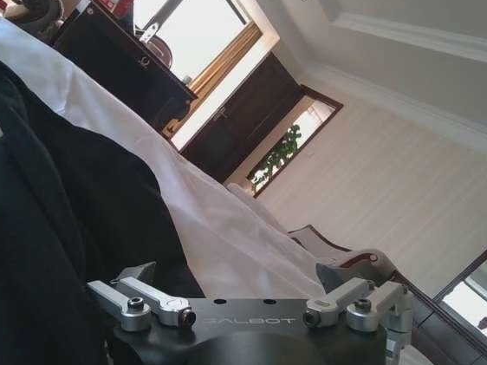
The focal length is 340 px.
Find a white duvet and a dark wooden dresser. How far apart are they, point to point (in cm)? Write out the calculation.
White duvet: at (238, 257), depth ≈ 38.0 cm
Dark wooden dresser: at (90, 39), depth ≈ 251.9 cm
Offset across the image ≈ 157.5 cm
Depth offset = 251.9 - 38.0 = 213.9 cm
Straight-line distance = sqrt(offset across the image^2 + depth offset^2) = sqrt(157.5^2 + 213.9^2) = 265.6 cm
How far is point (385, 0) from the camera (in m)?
3.05
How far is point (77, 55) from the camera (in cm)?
256.3
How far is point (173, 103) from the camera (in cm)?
328.7
